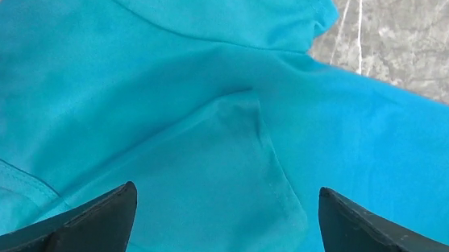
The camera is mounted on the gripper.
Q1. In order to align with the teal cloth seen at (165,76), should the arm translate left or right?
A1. left

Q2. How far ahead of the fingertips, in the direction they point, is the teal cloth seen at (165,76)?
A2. about 4 inches

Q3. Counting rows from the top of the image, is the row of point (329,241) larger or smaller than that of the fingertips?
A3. larger

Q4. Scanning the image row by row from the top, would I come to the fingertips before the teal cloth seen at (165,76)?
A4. no

